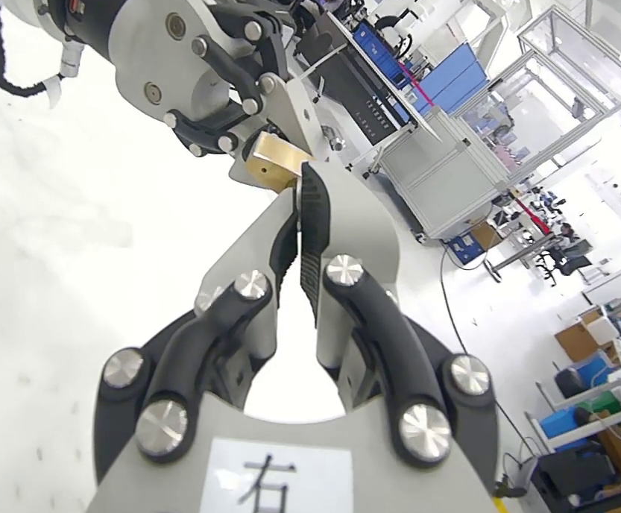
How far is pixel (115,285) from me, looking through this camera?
Pixel (115,285) sits about 32.2 centimetres away.
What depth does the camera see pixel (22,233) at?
Roughly 28.1 centimetres from the viewpoint.
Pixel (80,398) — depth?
I'd say 26.3 centimetres.
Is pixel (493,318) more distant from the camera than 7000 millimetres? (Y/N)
N
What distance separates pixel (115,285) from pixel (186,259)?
About 8.8 centimetres apart.
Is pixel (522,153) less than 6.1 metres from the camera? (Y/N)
Y
